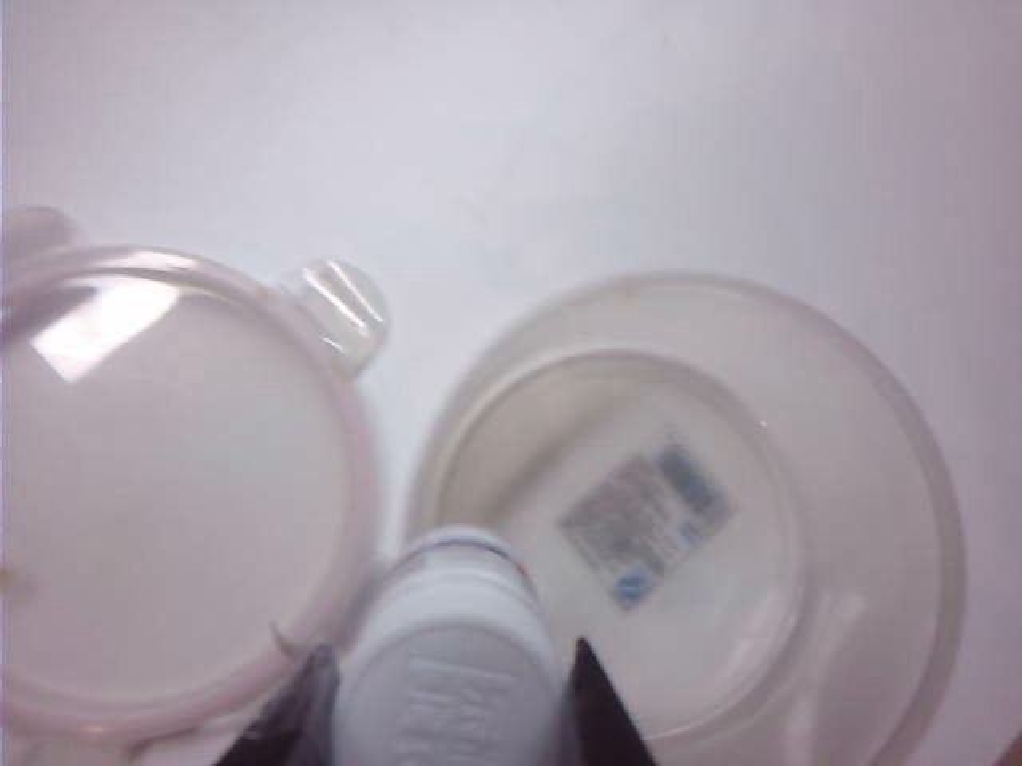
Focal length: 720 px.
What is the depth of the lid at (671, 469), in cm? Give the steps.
Real size ≈ 21.0 cm
Opposite edges: (521, 325), (928, 715)
Apparent size = sqrt((928 - 521)^2 + (715 - 325)^2) = 564 px
Distance from the camera = focal length * real size / apparent size = 720 * 21.0 / 564 = 26.8 cm
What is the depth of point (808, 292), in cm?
28.5
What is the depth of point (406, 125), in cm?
27.0
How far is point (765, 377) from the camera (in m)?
0.278
